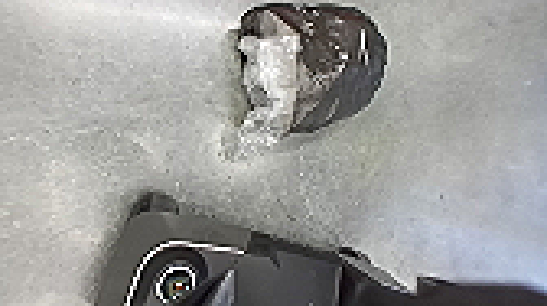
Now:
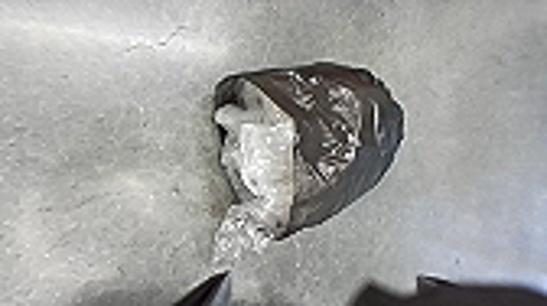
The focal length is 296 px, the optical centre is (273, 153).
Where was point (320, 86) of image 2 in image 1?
[320, 17]
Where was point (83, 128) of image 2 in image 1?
[143, 45]
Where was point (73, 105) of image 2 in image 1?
[136, 28]
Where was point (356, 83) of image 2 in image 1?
[349, 15]
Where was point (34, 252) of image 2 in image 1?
[111, 131]
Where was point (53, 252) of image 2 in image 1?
[124, 133]
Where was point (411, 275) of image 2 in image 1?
[398, 200]
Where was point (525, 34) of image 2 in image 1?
out of view
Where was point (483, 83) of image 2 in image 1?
[474, 41]
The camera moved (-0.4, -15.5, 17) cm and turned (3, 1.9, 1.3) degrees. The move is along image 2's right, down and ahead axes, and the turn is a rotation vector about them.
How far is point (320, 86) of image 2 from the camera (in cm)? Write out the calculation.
Match in image 1: (320, 17)
Lens distortion: small
Without the rotation = (320, 17) rotated by (-3, -1.9, -1.3) degrees = (306, 35)
Shift in y = 35 - 86 = -51 px
Pixels from centre = 35 - 153 = -118 px
Depth = (focal length × move down - pixels from centre × move ahead) / shift = (296 × (-15.5) - (-118) × 17) / (-51) = (-4588 - (-2006)) / (-51) = -2582 / (-51) = 50.6 cm
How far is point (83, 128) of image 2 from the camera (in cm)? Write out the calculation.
Match in image 1: (143, 45)
Lens distortion: small
Without the rotation = (143, 45) rotated by (-3, -1.9, -1.3) degrees = (131, 64)
Shift in y = 64 - 128 = -64 px
Pixels from centre = 64 - 153 = -89 px
Depth = (focal length × move down - pixels from centre × move ahead) / shift = (296 × (-15.5) - (-89) × 17) / (-64) = (-4588 - (-1513)) / (-64) = -3075 / (-64) = 48.0 cm
